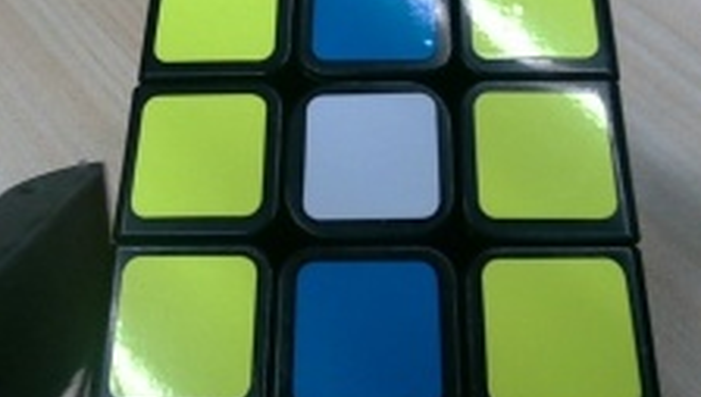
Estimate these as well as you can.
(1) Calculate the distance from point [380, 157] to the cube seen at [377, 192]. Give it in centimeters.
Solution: About 0.4 cm.
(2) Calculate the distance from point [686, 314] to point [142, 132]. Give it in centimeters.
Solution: About 9.8 cm.
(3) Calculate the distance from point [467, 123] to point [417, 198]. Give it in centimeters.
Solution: About 1.0 cm.
